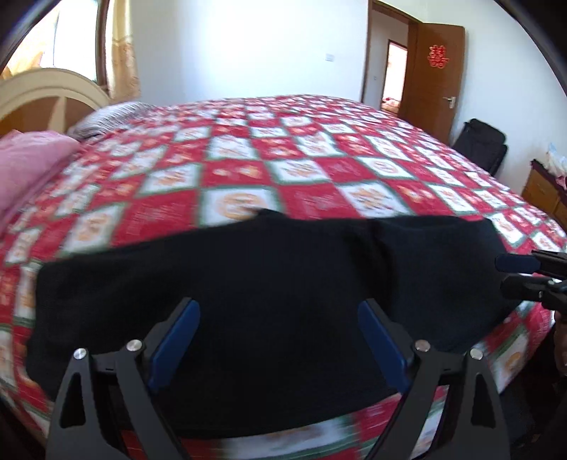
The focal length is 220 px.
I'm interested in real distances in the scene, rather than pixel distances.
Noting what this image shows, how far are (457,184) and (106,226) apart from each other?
63.6 centimetres

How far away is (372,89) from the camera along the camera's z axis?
3.176 meters

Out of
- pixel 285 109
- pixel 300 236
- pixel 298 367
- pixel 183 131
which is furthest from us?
pixel 285 109

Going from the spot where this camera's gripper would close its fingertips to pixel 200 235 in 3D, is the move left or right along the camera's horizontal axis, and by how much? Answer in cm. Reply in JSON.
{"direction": "left", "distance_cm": 6.3}

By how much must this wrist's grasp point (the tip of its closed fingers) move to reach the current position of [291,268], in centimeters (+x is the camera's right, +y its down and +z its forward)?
(1.1, -1.5, 3.2)

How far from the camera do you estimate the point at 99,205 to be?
23.4 cm

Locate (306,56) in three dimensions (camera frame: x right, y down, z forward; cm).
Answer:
(31.4, -194.9, 164.1)

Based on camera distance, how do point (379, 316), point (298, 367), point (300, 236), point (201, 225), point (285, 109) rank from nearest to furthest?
point (379, 316) < point (298, 367) < point (300, 236) < point (201, 225) < point (285, 109)

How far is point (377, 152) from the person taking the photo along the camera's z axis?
417 mm

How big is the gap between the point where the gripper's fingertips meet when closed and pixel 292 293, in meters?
0.022

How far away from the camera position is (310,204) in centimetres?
24.9

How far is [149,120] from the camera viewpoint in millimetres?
713

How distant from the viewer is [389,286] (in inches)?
6.12

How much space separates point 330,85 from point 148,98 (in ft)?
6.458

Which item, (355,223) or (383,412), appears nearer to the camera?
(383,412)

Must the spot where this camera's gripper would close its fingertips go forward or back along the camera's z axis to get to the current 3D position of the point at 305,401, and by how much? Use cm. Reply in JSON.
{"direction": "back", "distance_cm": 2.5}

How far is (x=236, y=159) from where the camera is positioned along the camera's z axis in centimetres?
33.6

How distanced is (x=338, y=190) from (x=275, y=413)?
0.262 meters

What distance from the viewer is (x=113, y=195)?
0.825ft

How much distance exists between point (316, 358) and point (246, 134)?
484mm

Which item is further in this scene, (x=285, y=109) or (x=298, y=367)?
(x=285, y=109)

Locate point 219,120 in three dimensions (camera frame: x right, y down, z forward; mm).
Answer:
(-166, -350, 545)

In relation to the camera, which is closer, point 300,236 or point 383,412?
point 383,412

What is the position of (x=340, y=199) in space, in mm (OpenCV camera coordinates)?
(80, -53, 261)

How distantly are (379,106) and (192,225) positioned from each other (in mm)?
4745

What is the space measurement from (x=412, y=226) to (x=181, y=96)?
2396 millimetres

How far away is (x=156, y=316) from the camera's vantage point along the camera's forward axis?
0.414 feet
